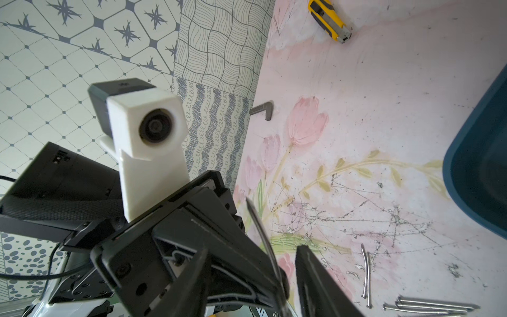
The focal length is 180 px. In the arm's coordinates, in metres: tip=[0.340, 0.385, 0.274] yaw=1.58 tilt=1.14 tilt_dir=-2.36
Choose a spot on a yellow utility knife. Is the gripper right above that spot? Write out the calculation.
Yellow utility knife: pixel (329, 19)
Spot straight below the gripper: (252, 256)
Gap right in the picture ≈ -0.067 m (measured in the arm's xy plane; from this camera angle, the point appears right of the landing spot)
Gap up in the picture ≈ 0.359 m
Picture right, in the arm's axes = (cos(yaw), sin(yaw)) = (cos(1.58), sin(1.58)) = (-0.009, 1.000)
Picture up, in the arm's axes = (-sin(yaw), cos(yaw)) = (-1.000, -0.009)
Move = gap right × picture right + gap up × picture up = -0.067 × (-0.009, 1.000) + 0.359 × (-1.000, -0.009) = (-0.358, -0.070) m
Goal = tip + move = (0.340, 0.385) + (-0.358, -0.070) = (-0.018, 0.315) m
Distance to move = √((-0.358)² + (-0.070)²) = 0.365 m
Lined up (within 0.02 m)? 0.365 ≥ 0.02, so no
